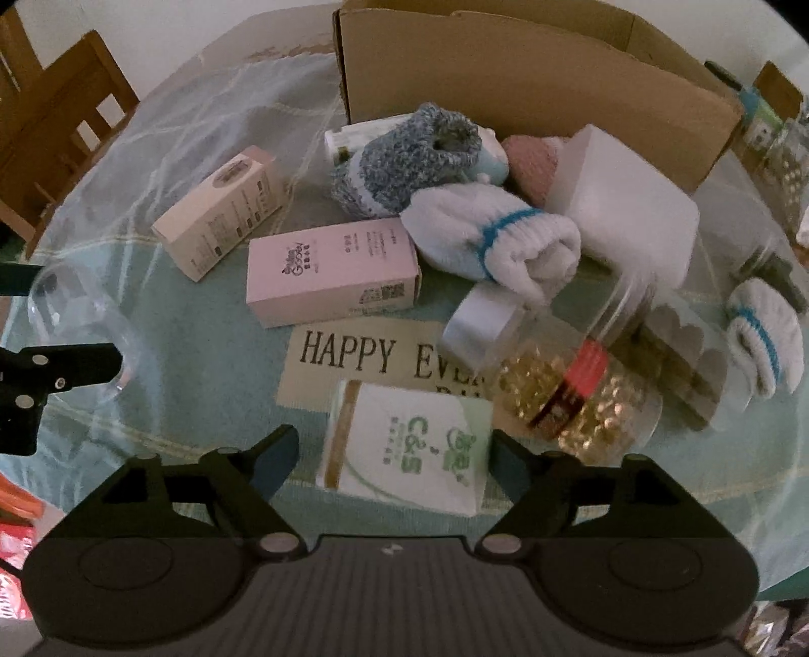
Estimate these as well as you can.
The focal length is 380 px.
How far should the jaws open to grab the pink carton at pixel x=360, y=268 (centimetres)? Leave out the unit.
4.5
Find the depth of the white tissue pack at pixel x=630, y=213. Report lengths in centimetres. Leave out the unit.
14.9
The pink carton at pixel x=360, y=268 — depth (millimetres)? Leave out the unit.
164
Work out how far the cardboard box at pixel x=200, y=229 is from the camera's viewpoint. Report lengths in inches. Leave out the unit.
6.8
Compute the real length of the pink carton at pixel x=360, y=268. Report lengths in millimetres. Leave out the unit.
79
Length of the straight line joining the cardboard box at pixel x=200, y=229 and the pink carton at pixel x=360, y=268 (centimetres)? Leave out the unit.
9.1
